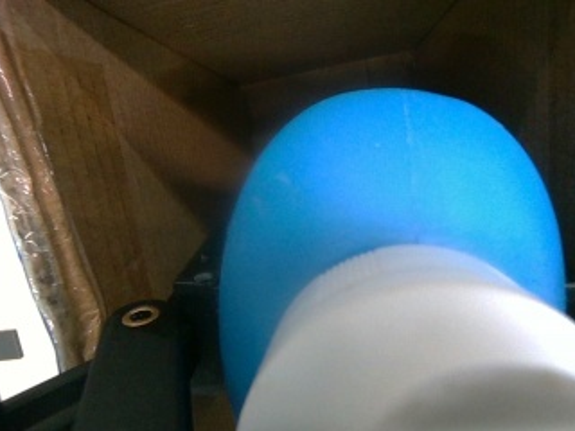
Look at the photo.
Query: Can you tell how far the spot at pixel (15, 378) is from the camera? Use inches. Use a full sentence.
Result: From where the picture was taken, the spot at pixel (15, 378) is about 11.5 in away.
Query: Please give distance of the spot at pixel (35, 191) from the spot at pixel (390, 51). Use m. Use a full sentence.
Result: The 3D distance between the spot at pixel (35, 191) and the spot at pixel (390, 51) comes to 0.163 m.
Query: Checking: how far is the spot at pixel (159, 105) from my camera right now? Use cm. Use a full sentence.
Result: The distance between the lens and the spot at pixel (159, 105) is 10.8 cm.
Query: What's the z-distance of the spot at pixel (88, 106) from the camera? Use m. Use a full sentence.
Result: The distance from the camera to the spot at pixel (88, 106) is 0.081 m.
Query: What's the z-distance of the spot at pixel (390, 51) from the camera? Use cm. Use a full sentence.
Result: The z-distance from the camera to the spot at pixel (390, 51) is 18.1 cm.
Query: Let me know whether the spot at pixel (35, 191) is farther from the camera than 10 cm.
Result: No.
